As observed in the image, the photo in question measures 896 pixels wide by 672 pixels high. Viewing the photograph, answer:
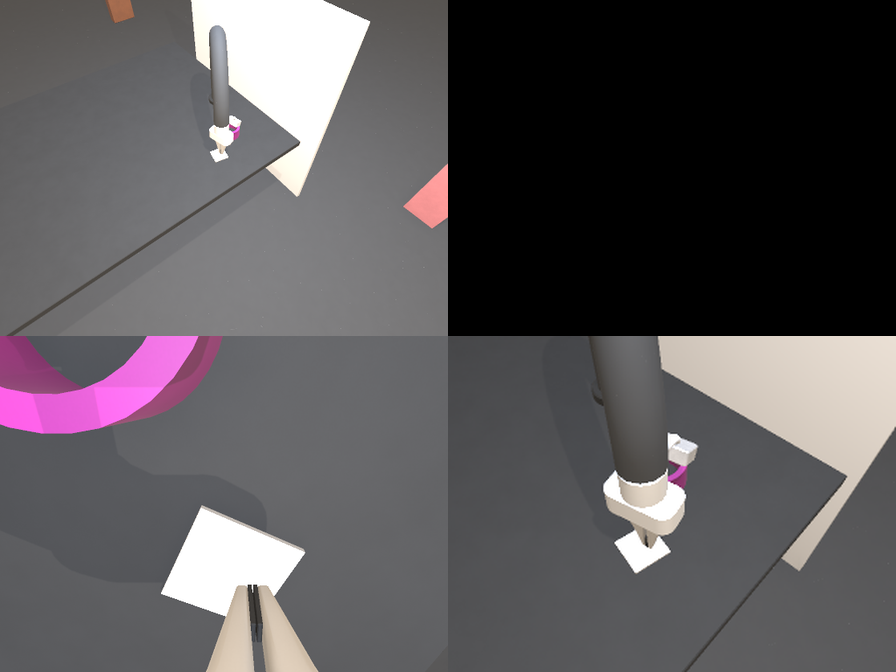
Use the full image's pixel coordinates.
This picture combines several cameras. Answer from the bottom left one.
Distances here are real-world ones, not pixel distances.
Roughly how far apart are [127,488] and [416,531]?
157 millimetres

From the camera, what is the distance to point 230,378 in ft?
0.351

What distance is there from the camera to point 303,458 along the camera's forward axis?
4.69 inches

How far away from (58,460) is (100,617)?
105mm

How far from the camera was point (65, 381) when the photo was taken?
0.104m

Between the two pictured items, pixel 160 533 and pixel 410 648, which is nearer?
pixel 160 533

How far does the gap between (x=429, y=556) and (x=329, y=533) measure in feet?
0.206

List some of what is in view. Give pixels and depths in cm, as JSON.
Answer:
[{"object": "tile", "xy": [227, 562], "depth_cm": 13.9}]

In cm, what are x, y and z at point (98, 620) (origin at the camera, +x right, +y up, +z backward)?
(-8.4, -7.8, -16.4)

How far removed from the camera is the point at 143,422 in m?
0.115

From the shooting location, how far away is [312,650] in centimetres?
17.1

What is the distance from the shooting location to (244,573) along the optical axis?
0.142 m

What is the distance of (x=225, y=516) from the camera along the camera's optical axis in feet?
0.428

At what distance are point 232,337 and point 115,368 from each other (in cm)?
5.1

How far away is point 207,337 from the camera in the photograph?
2.81 inches

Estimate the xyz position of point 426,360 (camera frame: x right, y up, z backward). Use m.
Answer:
(0.084, 0.060, -0.102)

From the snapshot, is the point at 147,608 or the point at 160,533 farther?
the point at 147,608
